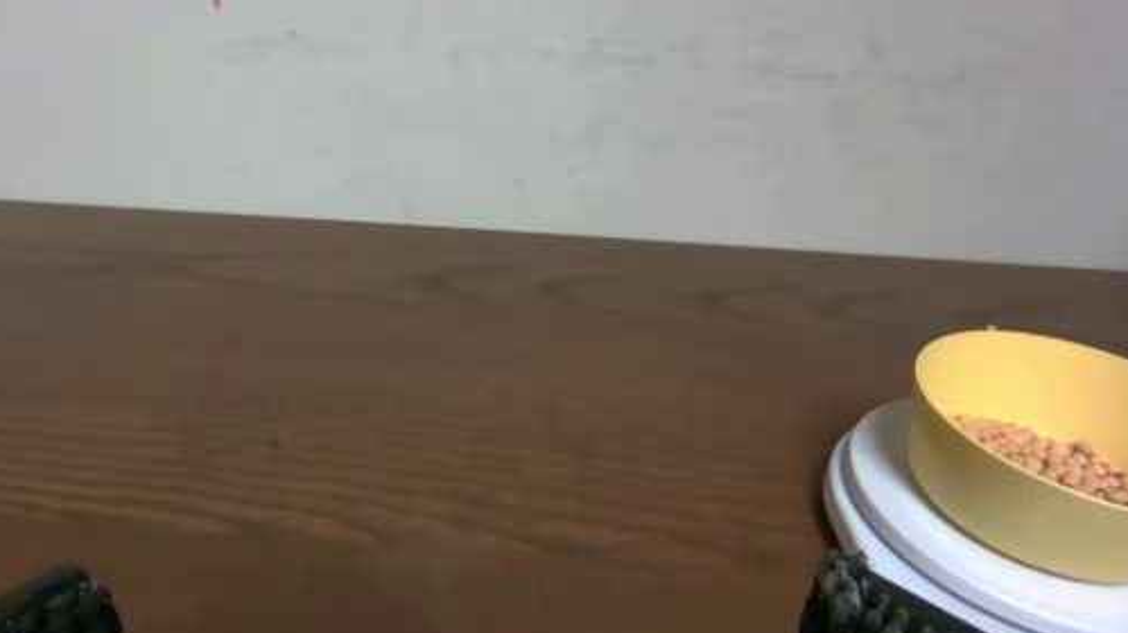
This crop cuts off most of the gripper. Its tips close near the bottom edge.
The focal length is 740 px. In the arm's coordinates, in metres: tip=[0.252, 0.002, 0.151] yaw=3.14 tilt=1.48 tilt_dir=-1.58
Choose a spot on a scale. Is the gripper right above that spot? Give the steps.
Scale: at (912, 530)
Spot straight below the gripper: below the picture
Gap right in the picture ≈ 0.188 m
Gap up in the picture ≈ 0.148 m
Picture right, in the arm's axes = (cos(yaw), sin(yaw)) = (cos(3.14), sin(3.14)) = (-1.000, 0.002)
Picture up, in the arm's axes = (-sin(yaw), cos(yaw)) = (-0.002, -1.000)
Move = gap right × picture right + gap up × picture up = 0.188 × (-1.000, 0.002) + 0.148 × (-0.002, -1.000) = (-0.188, -0.148) m
Goal = tip + move = (0.252, 0.002) + (-0.188, -0.148) = (0.064, -0.146) m
Distance to move = √((-0.188)² + (-0.148)²) = 0.239 m
Lined up (within 0.02 m)? 0.239 ≥ 0.02, so no
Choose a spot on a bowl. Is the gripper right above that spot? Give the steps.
Bowl: at (1047, 453)
Spot straight below the gripper: below the picture
Gap right in the picture ≈ 0.266 m
Gap up in the picture ≈ 0.188 m
Picture right, in the arm's axes = (cos(yaw), sin(yaw)) = (cos(3.14), sin(3.14)) = (-1.000, 0.002)
Picture up, in the arm's axes = (-sin(yaw), cos(yaw)) = (-0.002, -1.000)
Move = gap right × picture right + gap up × picture up = 0.266 × (-1.000, 0.002) + 0.188 × (-0.002, -1.000) = (-0.266, -0.187) m
Goal = tip + move = (0.252, 0.002) + (-0.266, -0.187) = (-0.014, -0.185) m
Distance to move = √((-0.266)² + (-0.187)²) = 0.325 m
Lined up (within 0.02 m)? 0.325 ≥ 0.02, so no
